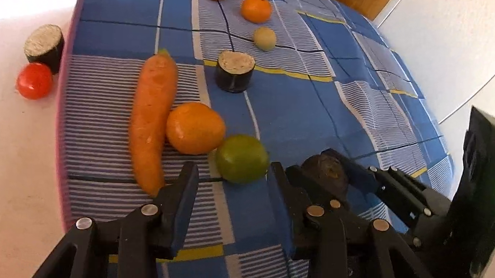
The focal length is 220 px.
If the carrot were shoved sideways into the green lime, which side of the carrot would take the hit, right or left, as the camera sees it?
right
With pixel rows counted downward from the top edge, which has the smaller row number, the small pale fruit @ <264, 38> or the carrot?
the small pale fruit
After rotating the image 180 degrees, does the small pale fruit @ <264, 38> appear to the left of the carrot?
yes
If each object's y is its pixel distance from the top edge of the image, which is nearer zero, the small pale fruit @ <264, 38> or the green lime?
the small pale fruit
